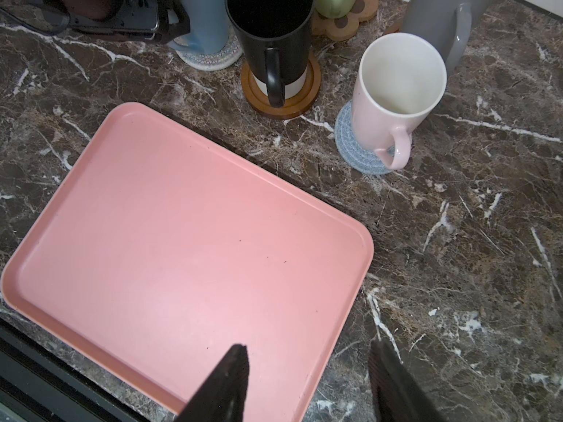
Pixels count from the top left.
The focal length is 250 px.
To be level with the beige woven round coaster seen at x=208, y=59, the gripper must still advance 33.7 centimetres.
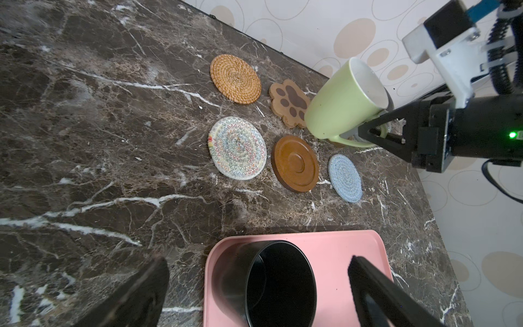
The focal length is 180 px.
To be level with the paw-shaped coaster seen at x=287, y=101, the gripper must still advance 36.2 centimetres.
